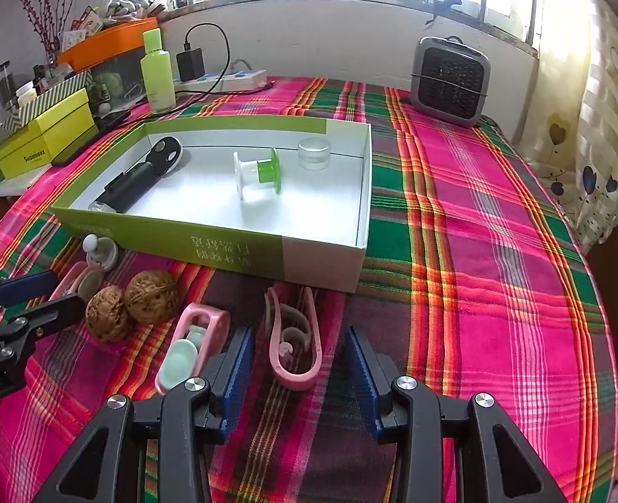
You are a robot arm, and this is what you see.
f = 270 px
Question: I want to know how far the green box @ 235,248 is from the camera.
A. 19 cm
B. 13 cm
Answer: B. 13 cm

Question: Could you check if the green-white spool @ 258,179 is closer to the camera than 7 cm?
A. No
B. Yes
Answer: A. No

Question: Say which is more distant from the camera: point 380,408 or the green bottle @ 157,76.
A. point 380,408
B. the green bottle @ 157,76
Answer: B. the green bottle @ 157,76

